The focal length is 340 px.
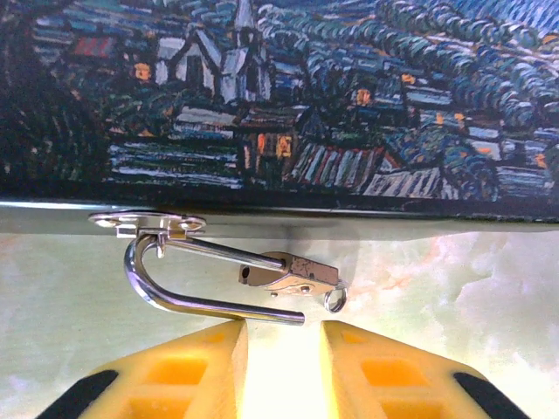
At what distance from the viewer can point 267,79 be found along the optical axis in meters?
0.07

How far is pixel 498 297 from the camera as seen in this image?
0.583 ft

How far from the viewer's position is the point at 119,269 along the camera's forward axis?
0.14m

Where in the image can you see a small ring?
(335,298)

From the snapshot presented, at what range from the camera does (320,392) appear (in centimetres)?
14.9

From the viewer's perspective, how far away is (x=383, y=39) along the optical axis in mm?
82

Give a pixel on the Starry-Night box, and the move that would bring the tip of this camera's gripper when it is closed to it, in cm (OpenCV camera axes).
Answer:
[279, 95], offset (-0.1, -5.4, -2.2)

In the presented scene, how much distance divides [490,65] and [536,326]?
0.16 m

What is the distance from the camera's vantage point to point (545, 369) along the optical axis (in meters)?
0.18

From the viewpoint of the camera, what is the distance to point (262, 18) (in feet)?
0.25

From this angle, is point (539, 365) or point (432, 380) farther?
point (539, 365)

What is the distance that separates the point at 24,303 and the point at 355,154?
0.14 m

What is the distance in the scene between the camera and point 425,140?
80 millimetres

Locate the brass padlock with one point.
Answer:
(292, 273)

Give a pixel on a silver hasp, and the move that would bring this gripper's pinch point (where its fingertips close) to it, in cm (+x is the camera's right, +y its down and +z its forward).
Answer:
(148, 223), offset (-3.0, -2.7, -2.0)

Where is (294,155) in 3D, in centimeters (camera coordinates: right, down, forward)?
(0.3, -1.1, 7.2)

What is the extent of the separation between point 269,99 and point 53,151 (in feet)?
0.14

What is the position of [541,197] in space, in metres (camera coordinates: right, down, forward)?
(0.065, -0.003, 0.085)

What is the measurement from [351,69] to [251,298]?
104mm

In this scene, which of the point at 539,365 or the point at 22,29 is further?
the point at 539,365
